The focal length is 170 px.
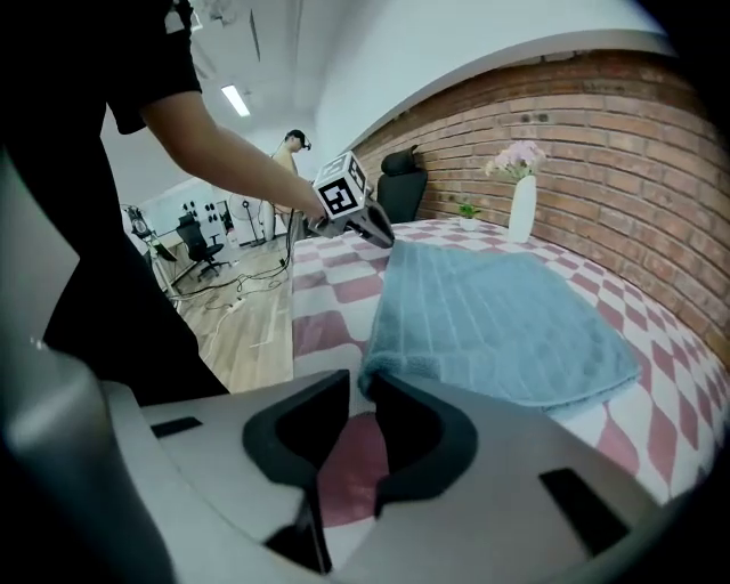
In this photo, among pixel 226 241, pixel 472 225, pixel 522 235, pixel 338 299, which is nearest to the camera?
pixel 338 299

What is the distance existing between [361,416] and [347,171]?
29.1 cm

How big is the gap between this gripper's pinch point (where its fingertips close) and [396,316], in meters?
0.095

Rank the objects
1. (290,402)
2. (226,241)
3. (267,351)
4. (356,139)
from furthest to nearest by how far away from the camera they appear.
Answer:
1. (226,241)
2. (356,139)
3. (267,351)
4. (290,402)

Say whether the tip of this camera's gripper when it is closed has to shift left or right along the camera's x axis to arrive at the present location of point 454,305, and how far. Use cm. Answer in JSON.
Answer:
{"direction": "right", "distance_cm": 11.7}

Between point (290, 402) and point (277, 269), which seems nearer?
point (290, 402)

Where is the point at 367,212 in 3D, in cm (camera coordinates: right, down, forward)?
(0.3, -14.8, 32.0)

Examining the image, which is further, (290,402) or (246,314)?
(246,314)

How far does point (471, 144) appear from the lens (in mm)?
583

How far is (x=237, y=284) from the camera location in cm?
206.6

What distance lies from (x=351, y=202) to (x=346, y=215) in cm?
2.7

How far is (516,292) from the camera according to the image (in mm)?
201

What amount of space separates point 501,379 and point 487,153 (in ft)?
2.889

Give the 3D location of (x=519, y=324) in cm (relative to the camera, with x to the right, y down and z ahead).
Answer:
(17.8, 4.2, 15.8)

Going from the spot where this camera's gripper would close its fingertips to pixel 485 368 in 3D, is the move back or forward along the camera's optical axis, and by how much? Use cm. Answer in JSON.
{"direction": "forward", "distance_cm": 2.9}

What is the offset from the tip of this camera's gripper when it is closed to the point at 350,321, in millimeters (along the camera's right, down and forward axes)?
(-12, -12, 104)

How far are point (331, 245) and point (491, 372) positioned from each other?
1.533ft

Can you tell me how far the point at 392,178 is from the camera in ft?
3.474

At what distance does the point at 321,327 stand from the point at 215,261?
402.7 cm

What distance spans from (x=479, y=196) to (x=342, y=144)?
197.7 cm

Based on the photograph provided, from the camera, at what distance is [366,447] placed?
9.3 centimetres

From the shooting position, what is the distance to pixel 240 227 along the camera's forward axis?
3.649 meters

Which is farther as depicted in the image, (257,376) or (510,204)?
(257,376)

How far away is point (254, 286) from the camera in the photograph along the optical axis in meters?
1.947

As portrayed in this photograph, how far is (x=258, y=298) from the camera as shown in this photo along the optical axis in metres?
1.713

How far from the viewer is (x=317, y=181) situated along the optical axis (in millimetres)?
244

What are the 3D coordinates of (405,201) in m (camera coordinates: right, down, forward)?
(0.242, -0.534, 0.977)
